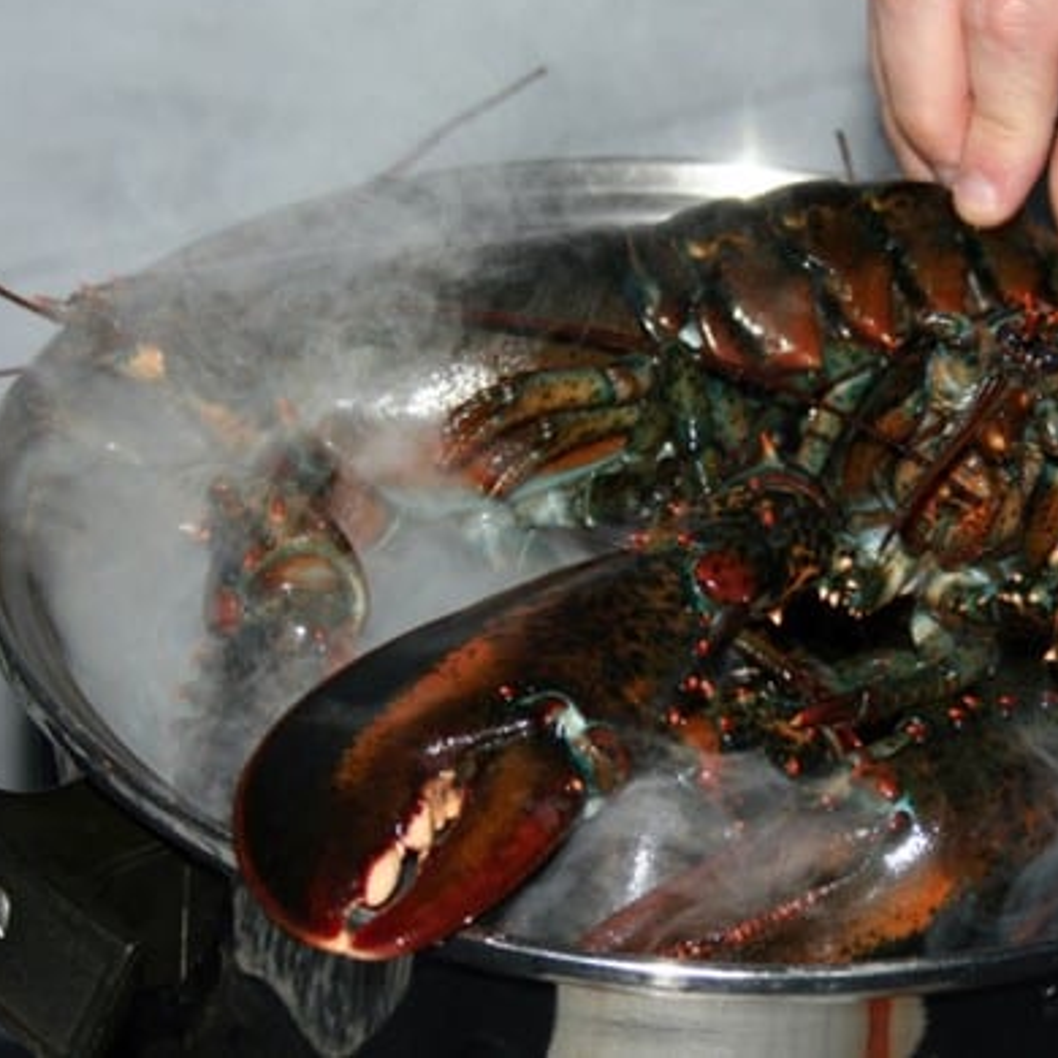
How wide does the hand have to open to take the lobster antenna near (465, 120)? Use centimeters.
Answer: about 0.3 cm
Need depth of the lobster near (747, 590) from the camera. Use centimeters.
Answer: about 71.8 cm
